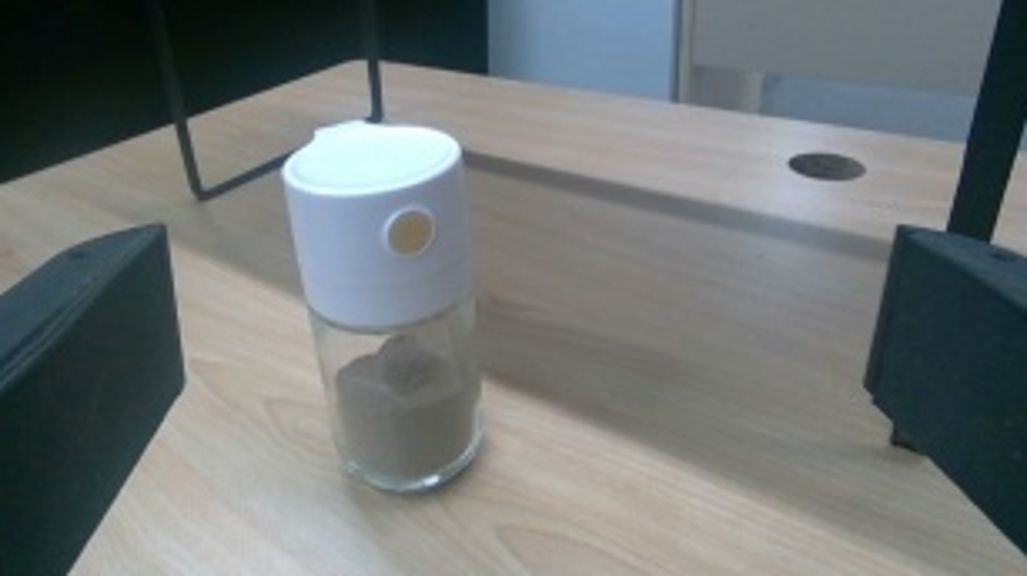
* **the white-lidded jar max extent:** 17.5 centimetres
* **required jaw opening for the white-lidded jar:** 7.2 centimetres
